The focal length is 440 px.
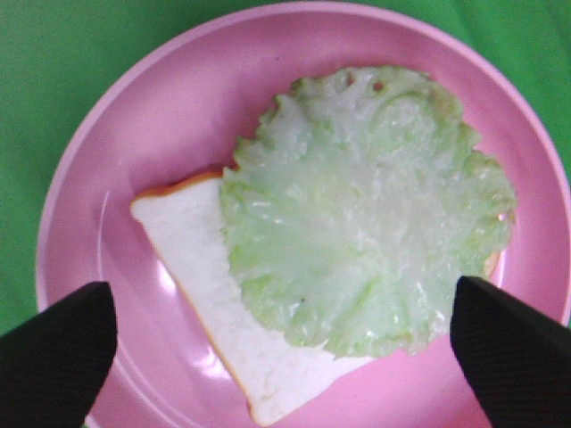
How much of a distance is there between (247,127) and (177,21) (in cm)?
5.0

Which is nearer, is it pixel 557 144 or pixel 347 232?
pixel 347 232

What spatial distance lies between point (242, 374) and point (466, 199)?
11.3 cm

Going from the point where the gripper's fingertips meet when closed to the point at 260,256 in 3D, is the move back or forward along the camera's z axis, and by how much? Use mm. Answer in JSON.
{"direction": "forward", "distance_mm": 44}

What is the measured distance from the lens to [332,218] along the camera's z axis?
16.6cm

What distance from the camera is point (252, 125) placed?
0.178 m

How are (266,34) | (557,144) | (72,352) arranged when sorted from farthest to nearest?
(557,144)
(266,34)
(72,352)

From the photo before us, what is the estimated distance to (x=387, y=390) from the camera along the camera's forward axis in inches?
8.12

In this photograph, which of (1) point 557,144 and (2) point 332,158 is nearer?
(2) point 332,158

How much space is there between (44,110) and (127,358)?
0.342 feet

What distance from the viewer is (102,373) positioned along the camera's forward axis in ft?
0.363

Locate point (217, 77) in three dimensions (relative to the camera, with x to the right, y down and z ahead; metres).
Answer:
(-0.026, -0.046, 0.172)

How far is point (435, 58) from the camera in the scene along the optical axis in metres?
0.169

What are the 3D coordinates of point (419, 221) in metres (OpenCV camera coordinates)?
(0.053, 0.011, 0.172)

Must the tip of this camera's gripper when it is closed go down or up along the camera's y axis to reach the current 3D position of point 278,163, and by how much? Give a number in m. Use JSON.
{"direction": "up", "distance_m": 0.043}

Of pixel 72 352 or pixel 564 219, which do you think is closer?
pixel 72 352

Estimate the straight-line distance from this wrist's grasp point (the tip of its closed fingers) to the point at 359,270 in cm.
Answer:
5.7

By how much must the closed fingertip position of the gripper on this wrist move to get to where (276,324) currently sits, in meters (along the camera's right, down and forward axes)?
(-0.003, 0.019, 0.050)

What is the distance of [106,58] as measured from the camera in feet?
0.575

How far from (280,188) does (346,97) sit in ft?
0.137

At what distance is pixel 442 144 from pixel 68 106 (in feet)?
0.483

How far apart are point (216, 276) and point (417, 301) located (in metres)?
0.080

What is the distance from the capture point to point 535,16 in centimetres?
20.1

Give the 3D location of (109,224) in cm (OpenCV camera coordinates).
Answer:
(-6.8, 1.2, 17.3)

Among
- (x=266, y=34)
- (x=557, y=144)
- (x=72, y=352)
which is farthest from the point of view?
(x=557, y=144)

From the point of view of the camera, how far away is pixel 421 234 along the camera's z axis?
17.3 centimetres

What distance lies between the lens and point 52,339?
0.291 ft
